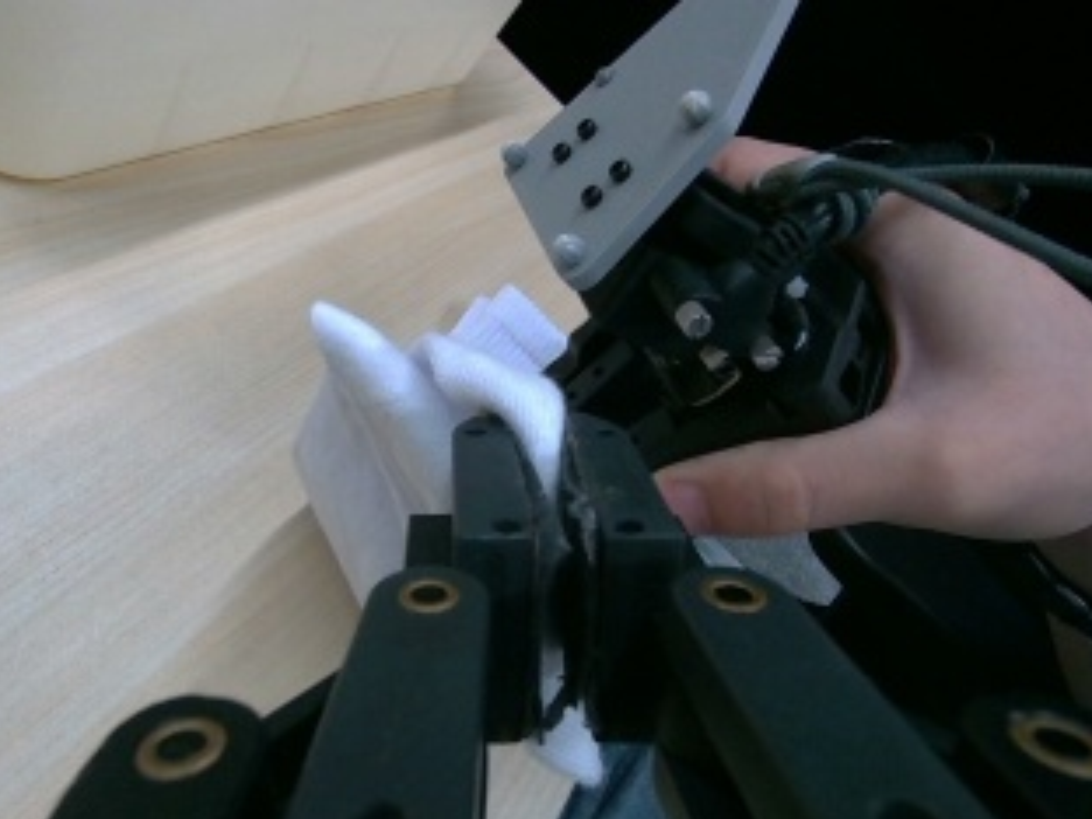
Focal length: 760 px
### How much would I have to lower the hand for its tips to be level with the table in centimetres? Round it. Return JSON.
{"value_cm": 12}

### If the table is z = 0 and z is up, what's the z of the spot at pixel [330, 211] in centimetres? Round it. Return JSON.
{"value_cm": 0}

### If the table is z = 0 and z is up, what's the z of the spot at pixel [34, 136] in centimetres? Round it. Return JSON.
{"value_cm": 2}

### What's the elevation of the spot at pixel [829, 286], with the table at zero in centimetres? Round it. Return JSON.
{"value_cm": 14}

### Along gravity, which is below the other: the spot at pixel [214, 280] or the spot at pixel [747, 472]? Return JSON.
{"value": "spot at pixel [214, 280]"}

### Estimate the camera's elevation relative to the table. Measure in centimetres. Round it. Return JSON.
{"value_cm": 20}

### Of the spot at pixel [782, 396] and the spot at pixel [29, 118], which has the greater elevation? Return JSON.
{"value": "spot at pixel [782, 396]"}

